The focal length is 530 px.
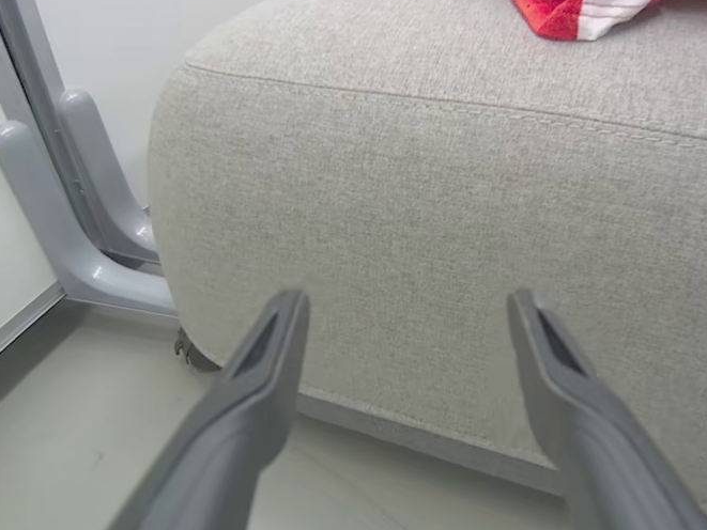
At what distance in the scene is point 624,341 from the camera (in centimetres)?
24.1

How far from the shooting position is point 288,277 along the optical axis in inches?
12.60

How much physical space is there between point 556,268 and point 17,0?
50.7 centimetres

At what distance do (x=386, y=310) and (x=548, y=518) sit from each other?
0.255 m

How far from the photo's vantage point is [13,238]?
516 mm

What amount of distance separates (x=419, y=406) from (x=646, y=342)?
0.151 meters

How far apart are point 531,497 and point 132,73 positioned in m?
0.595

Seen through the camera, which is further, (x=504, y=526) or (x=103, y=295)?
(x=103, y=295)

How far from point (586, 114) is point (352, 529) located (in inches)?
14.15

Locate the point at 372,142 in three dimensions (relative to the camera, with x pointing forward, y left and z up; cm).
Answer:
(26.2, -1.0, 6.1)

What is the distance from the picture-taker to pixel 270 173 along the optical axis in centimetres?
29.1

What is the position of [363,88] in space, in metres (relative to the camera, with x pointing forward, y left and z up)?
(0.268, -0.005, 0.090)

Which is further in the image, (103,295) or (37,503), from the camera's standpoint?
(103,295)

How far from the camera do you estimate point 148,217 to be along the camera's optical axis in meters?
0.654

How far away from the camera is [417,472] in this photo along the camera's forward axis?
454 millimetres

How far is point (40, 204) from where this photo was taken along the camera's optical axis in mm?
529

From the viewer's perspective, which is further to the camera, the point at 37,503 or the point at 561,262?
the point at 37,503

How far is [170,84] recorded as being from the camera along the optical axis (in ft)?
1.107

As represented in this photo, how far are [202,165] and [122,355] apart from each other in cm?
35.6

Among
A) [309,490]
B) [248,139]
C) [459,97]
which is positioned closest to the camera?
[459,97]

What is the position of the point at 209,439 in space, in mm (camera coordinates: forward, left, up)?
(77, 20, -25)

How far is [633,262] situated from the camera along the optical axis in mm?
221

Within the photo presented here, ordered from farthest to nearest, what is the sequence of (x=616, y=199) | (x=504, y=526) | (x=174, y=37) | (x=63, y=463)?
(x=174, y=37), (x=63, y=463), (x=504, y=526), (x=616, y=199)
